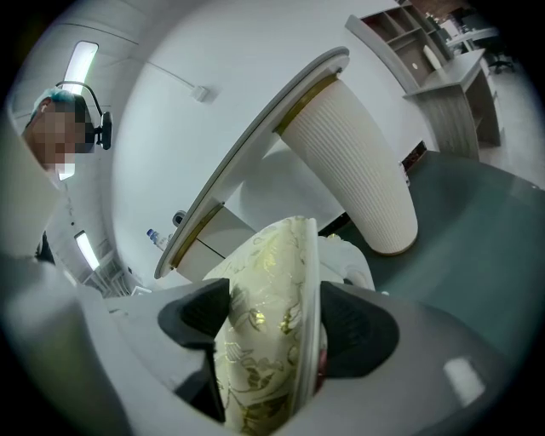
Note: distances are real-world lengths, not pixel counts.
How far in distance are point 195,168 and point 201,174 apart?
7.3 centimetres

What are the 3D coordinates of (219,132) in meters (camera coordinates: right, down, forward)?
(-0.331, -0.506, 0.659)

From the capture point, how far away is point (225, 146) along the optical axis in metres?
0.717

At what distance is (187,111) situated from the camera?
24.15 inches

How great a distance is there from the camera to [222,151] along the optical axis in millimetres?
744

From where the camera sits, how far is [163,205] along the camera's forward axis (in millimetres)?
874

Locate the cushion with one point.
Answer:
[268,341]

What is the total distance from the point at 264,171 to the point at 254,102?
35.8 cm

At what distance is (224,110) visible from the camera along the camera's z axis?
1.812 feet

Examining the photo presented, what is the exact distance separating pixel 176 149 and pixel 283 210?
38.84 inches

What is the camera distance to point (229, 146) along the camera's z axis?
0.704 meters

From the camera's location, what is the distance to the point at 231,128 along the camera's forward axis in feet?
2.022

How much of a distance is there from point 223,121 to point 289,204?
63.3 cm

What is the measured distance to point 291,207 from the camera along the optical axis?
2.630ft

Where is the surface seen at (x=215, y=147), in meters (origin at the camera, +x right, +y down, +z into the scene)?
(-0.392, -0.456, 0.749)
